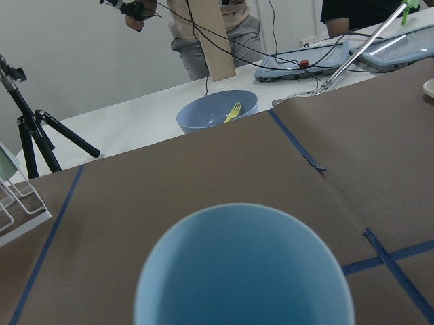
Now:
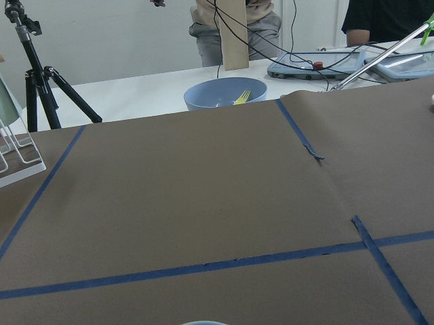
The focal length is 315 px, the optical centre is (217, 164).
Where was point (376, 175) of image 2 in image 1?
[380, 180]
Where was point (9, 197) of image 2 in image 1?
[19, 255]
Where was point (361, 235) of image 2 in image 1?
[376, 250]
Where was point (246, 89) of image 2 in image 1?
[237, 101]
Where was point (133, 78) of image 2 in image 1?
[124, 103]
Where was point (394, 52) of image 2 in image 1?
[377, 37]
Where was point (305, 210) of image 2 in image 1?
[316, 229]
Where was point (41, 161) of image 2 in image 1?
[45, 209]
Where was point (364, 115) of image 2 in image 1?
[359, 115]
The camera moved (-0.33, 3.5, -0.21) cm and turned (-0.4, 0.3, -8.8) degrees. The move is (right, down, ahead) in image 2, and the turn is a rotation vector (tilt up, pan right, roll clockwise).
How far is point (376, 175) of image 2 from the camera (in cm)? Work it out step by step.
Same point in image 1: (380, 180)
Lens distortion: small
Corrected for the turn = (380, 180) rotated by (0.4, -0.3, 8.8) degrees = (374, 202)
Parallax in y = 202 - 175 = 27 px
Pixels from centre = 202 - 164 = 38 px
Depth = (focal length · move down - pixels from centre · move ahead) / parallax = (315 · 3.5 - 38 · (-0.21)) / 27 = (1102.5 - (-7.98)) / 27 = 1110.48 / 27 = 41.1 cm
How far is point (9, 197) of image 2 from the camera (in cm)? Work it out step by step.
Same point in image 1: (19, 255)
Lens distortion: small
Corrected for the turn = (19, 255) rotated by (0.4, -0.3, 8.8) degrees = (6, 221)
Parallax in y = 221 - 197 = 24 px
Pixels from centre = 221 - 164 = 57 px
Depth = (focal length · move down - pixels from centre · move ahead) / parallax = (315 · 3.5 - 57 · (-0.21)) / 24 = (1102.5 - (-11.97)) / 24 = 1114.47 / 24 = 46.4 cm
